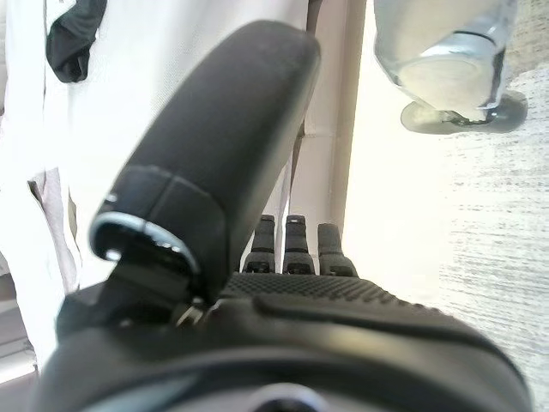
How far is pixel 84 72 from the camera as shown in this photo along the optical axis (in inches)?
24.30

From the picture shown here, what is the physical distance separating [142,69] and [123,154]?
16.4cm

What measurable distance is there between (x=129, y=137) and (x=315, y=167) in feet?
1.176

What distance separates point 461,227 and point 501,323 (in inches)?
7.27

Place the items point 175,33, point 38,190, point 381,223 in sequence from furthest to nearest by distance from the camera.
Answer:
1. point 38,190
2. point 381,223
3. point 175,33

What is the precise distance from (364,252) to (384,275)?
0.223ft

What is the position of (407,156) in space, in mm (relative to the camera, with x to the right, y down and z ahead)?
(338, -103, 572)

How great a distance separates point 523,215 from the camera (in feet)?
1.464

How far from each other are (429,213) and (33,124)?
4.310ft

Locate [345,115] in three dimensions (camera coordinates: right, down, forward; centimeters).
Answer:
(16.7, -15.9, 47.2)

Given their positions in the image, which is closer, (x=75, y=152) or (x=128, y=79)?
(x=128, y=79)

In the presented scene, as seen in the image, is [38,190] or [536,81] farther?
[38,190]

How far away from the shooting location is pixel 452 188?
1.700 ft

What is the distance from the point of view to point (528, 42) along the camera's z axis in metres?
0.436

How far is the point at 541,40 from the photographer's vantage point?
16.67 inches

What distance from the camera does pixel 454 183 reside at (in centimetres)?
51.6

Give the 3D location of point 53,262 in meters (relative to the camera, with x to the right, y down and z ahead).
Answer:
(-0.553, 0.163, 0.728)

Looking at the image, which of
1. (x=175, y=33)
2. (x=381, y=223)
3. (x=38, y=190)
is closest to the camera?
(x=175, y=33)

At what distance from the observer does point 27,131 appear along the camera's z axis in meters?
1.029

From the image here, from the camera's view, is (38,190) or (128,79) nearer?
(128,79)

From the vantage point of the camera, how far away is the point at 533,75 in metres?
0.435

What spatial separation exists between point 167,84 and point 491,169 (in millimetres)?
598

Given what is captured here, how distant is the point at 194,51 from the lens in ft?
1.415
